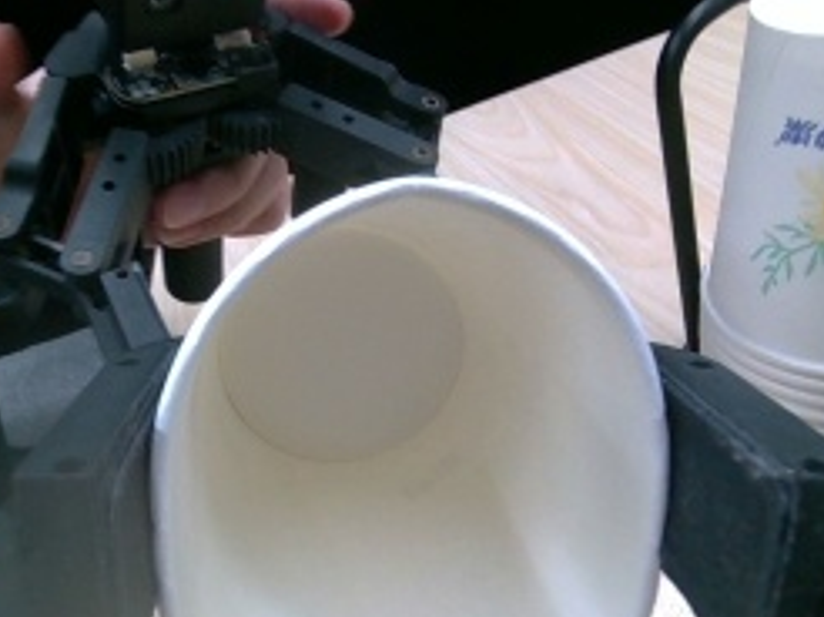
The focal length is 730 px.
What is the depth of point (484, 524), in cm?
12.3
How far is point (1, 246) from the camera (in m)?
0.172
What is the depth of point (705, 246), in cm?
31.5
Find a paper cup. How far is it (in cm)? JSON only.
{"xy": [413, 430], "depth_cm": 16.0}
